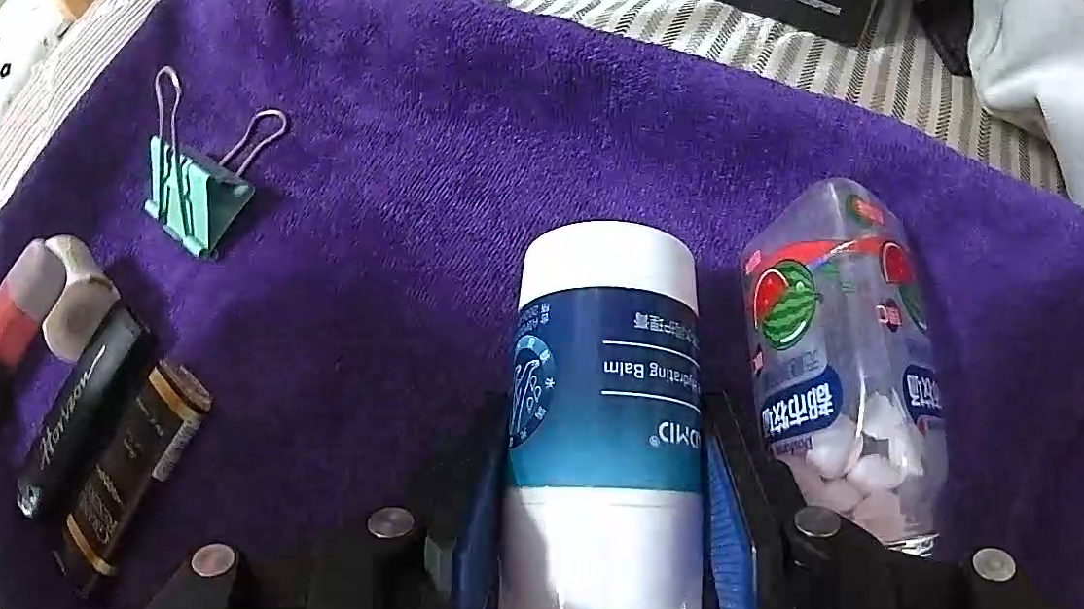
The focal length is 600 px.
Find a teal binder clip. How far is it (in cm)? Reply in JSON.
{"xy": [198, 198], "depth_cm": 14.3}
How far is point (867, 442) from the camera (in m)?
0.089
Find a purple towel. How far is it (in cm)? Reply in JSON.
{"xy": [349, 322], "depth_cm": 14.0}
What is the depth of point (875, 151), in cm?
11.9
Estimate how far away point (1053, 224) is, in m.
0.107
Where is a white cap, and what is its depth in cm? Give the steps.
Location: (603, 251)
Opposite edges: (523, 261), (693, 269)
Size in the image = sqrt((693 - 523)^2 + (269 - 261)^2) = 170 px
Physical size: about 3.2 cm
Depth = focal length * physical size / size in the image = 600 * 3.2 / 170 = 11.3 cm
